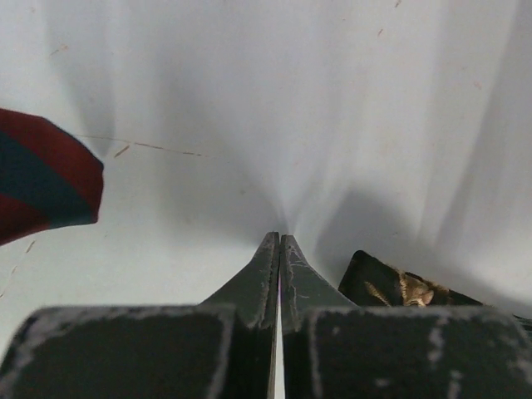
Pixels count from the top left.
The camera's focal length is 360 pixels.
From the fingertips, the distance to the fabric at (17, 183) comes to 94 millimetres.
